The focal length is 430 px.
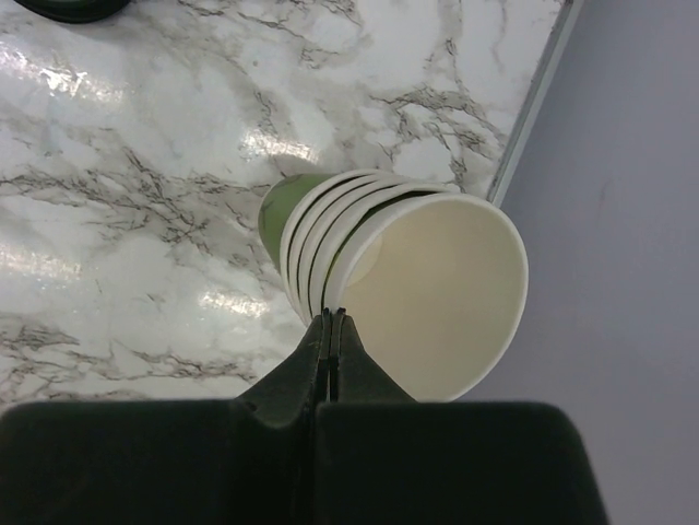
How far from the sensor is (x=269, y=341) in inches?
14.85

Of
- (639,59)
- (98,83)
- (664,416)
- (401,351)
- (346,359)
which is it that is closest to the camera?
(346,359)

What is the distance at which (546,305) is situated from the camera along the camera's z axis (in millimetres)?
369

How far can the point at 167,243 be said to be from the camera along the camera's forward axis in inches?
13.07

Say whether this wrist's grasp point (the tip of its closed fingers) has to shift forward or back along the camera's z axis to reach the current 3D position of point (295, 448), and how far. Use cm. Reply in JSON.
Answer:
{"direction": "back", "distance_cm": 10.3}

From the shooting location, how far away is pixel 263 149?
33.4 cm

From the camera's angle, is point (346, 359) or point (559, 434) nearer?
point (559, 434)

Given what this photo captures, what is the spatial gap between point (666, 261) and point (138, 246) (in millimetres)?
380

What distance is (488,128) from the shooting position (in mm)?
382

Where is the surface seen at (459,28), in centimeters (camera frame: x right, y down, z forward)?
(8.8, -19.4, 35.1)

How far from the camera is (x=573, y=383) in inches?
12.91

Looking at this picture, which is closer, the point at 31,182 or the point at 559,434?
the point at 559,434

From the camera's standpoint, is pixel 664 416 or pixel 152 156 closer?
pixel 664 416

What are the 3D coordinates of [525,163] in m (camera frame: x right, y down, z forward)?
(0.171, -0.100, 0.421)

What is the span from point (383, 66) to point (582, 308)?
0.249m

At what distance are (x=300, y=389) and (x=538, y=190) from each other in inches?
15.13

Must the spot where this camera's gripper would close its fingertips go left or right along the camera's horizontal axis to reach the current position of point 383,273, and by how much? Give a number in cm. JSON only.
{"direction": "right", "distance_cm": 2.2}

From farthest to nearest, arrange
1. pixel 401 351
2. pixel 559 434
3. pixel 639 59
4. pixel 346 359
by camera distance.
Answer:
pixel 639 59 > pixel 401 351 > pixel 346 359 > pixel 559 434

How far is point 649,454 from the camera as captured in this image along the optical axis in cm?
26.8

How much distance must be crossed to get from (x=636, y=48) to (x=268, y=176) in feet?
1.053

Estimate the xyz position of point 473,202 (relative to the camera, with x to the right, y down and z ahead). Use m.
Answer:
(0.049, -0.025, 0.173)

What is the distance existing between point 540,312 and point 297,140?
9.94 inches

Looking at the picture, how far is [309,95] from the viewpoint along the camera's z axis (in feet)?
1.091

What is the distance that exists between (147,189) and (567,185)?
349 millimetres

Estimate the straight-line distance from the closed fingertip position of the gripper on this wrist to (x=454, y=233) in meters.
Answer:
0.075

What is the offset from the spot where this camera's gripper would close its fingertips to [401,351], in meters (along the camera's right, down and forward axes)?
(0.029, 0.021, 0.052)

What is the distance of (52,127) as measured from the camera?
0.291 meters
